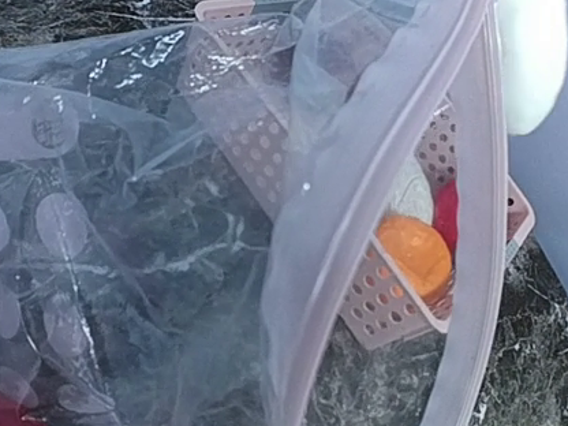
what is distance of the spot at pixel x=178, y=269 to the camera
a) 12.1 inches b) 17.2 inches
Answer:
a
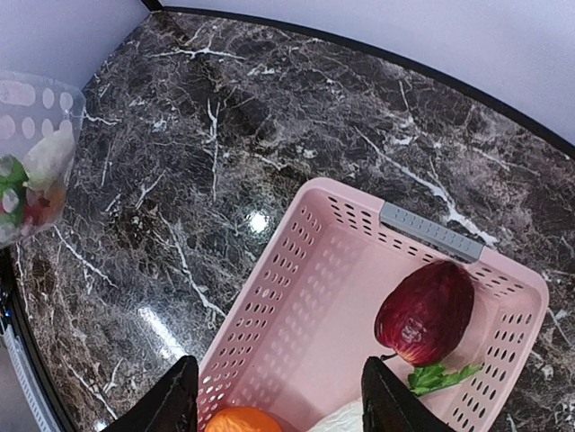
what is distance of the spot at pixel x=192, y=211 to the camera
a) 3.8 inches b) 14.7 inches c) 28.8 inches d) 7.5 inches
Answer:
b
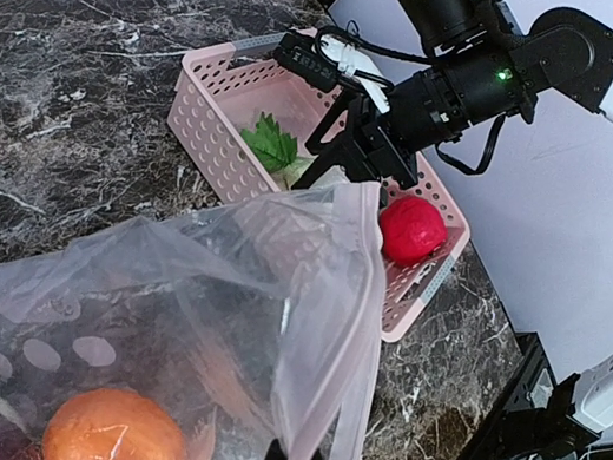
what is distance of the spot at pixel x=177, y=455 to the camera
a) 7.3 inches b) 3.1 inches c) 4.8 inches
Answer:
a
